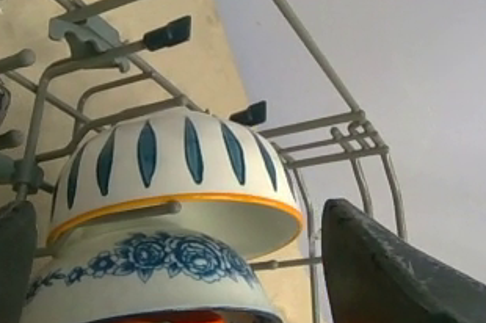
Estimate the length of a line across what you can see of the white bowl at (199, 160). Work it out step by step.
True size ~ 9.4 cm
Opposite edges: (61, 171), (293, 189)
Size in the image = sqrt((293 - 61)**2 + (189 - 171)**2) = 233 px
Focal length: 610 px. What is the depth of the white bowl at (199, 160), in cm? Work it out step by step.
Distance from the camera = focal length * true size / size in the image = 610 * 9.4 / 233 = 24.6 cm
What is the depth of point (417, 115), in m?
0.597
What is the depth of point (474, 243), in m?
0.612
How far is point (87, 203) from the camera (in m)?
0.228
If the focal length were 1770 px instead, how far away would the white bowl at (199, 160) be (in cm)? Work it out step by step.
Distance from the camera = focal length * true size / size in the image = 1770 * 9.4 / 233 = 71.4 cm
